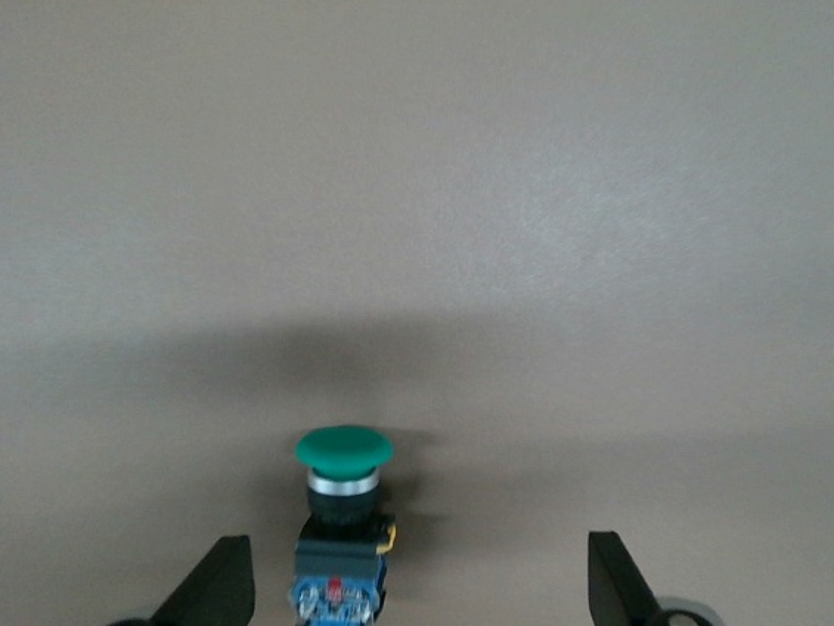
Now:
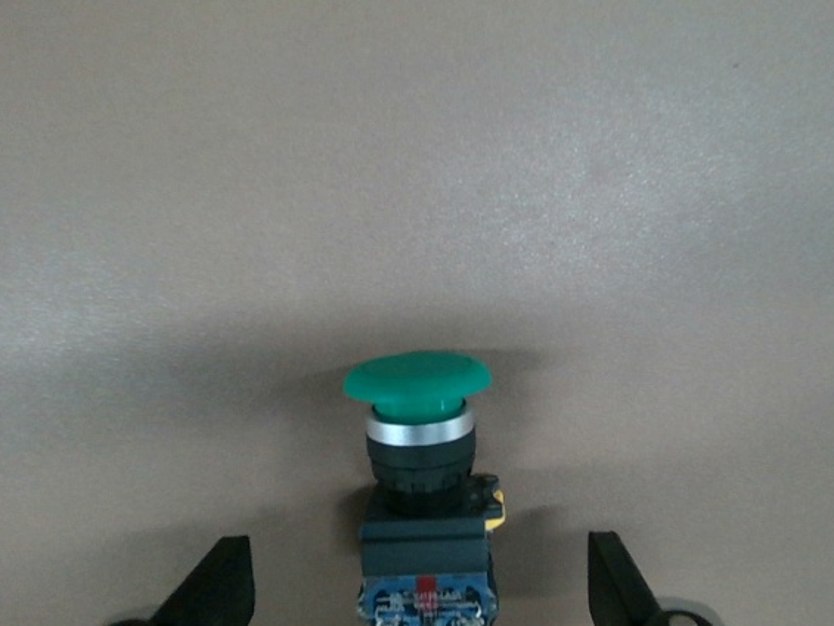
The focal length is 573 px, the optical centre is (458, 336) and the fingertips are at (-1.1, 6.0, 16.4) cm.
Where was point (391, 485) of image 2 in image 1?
[318, 518]
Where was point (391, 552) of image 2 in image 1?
[314, 561]
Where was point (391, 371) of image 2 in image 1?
[326, 442]
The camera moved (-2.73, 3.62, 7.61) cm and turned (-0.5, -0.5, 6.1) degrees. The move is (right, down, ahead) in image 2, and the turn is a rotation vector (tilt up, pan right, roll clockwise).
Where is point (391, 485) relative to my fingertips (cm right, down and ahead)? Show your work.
In image 1: (318, 518)
Lens distortion: small
Without the rotation = (318, 518) rotated by (0.5, 0.5, -6.1) degrees = (343, 526)
Disparity in x = 343 - 391 = -48 px
Pixels from centre = 343 - 458 = -115 px
Depth = (focal length * move right - pixels from centre * move ahead) / disparity = (573 * (-2.73) - (-115) * 7.61) / (-48) = (-1564.29 - (-875.15)) / (-48) = -689.14 / (-48) = 14.4 cm
Right of the camera = (x - centre x) * depth / focal length = (391 - 458) * 14.4 / 573 = -1.7 cm
Down from the camera = (y - centre y) * depth / focal length = (485 - 336) * 14.4 / 573 = 3.7 cm
From the fingertips = (right, down, depth) - fingertips = (-1.7, 3.7, 14.4) - (-1.1, 6.0, 16.4) = (-0.6, -2.3, -2.0) cm
Would closing now pinch that exact spot? no
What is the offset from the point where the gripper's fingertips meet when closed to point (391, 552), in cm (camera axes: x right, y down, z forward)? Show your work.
In image 1: (314, 561)
Lens distortion: small
Without the rotation = (314, 561) rotated by (0.5, 0.5, -6.1) degrees = (344, 568)
Disparity in x = 344 - 391 = -47 px
Pixels from centre = 344 - 458 = -114 px
Depth = (focal length * move right - pixels from centre * move ahead) / disparity = (573 * (-2.73) - (-114) * 7.61) / (-47) = (-1564.29 - (-867.54)) / (-47) = -696.75 / (-47) = 14.8 cm
Right of the camera = (x - centre x) * depth / focal length = (391 - 458) * 14.8 / 573 = -1.7 cm
Down from the camera = (y - centre y) * depth / focal length = (552 - 336) * 14.8 / 573 = 5.6 cm
From the fingertips = (right, down, depth) - fingertips = (-1.7, 5.6, 14.8) - (-1.1, 6.0, 16.4) = (-0.6, -0.4, -1.6) cm
Would closing now pinch that exact spot? yes
